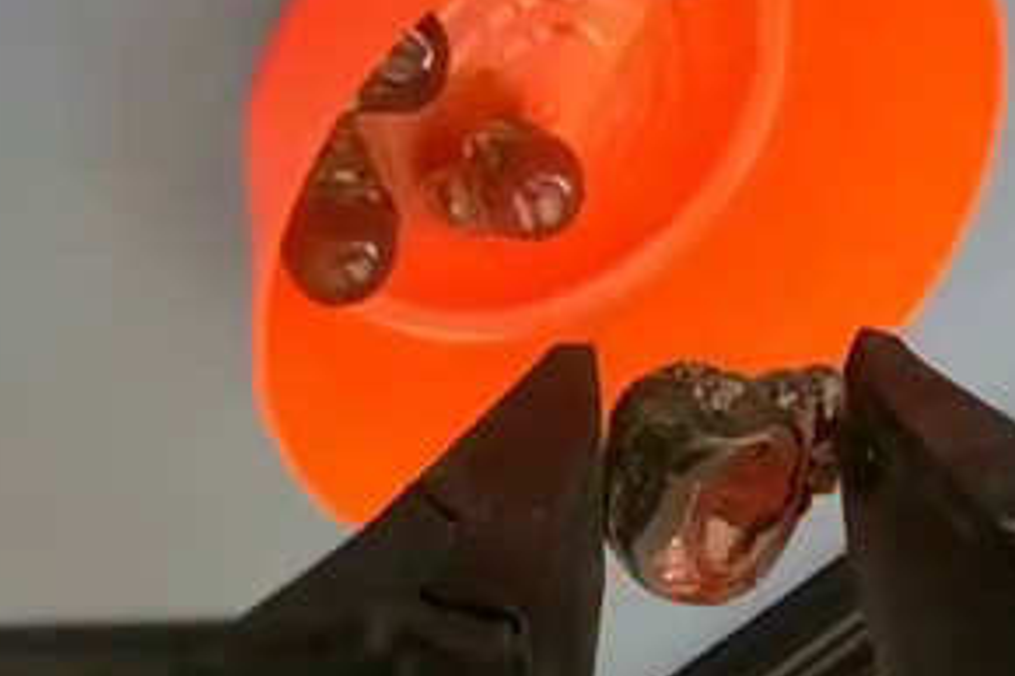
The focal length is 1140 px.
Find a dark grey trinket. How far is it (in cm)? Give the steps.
Position in the image: (708, 485)
Endpoints: (719, 605), (726, 370)
Size in pixels = √((726 - 719)² + (605 - 370)²) = 235 px
Real size ≈ 2.2 cm
Distance = focal length · real size / size in pixels = 1140 · 2.2 / 235 = 10.7 cm
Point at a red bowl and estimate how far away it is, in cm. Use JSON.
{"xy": [617, 124], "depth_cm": 19.6}
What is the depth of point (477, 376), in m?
0.20
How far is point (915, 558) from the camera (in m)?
0.09
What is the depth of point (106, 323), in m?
0.17
